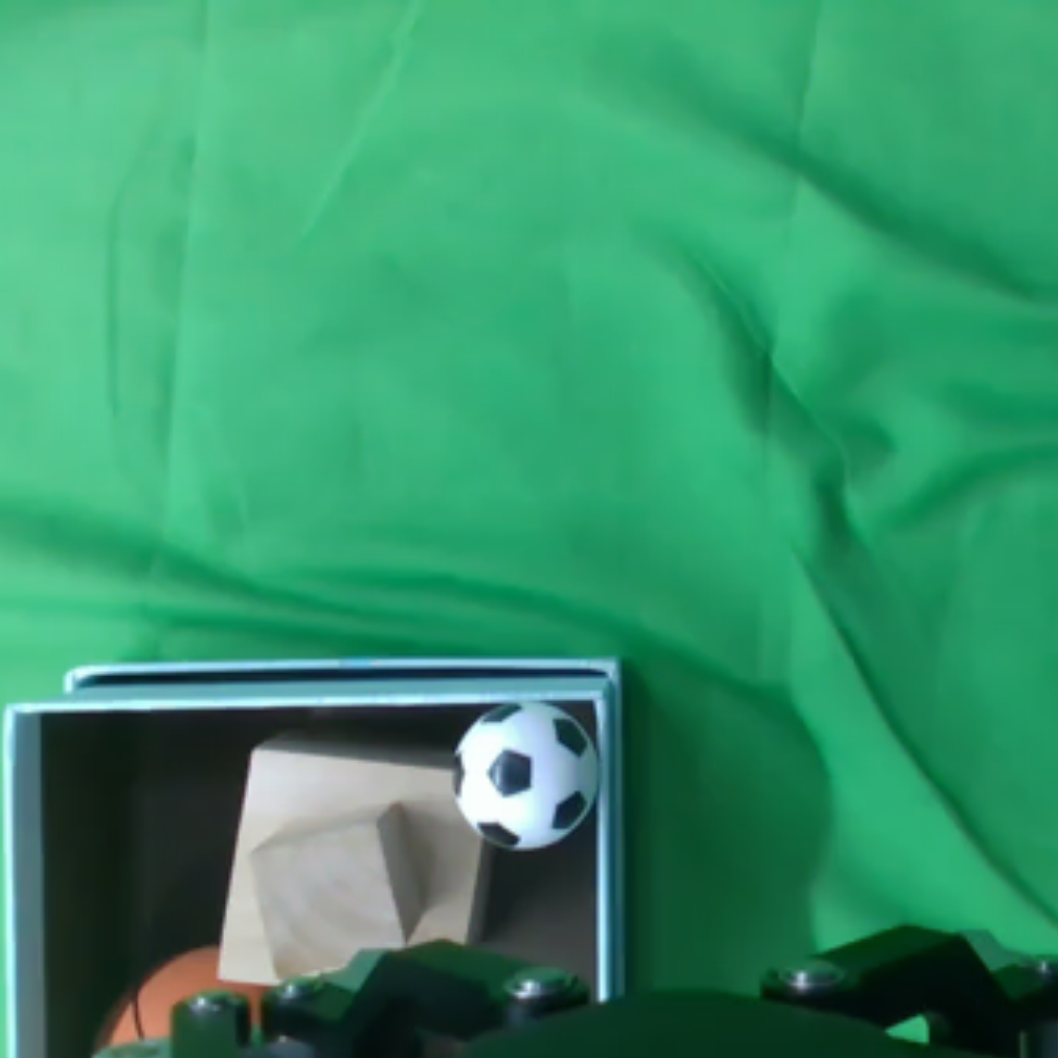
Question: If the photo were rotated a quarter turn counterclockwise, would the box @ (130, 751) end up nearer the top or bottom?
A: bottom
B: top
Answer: A

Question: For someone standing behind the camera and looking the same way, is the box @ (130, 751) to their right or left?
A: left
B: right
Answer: A

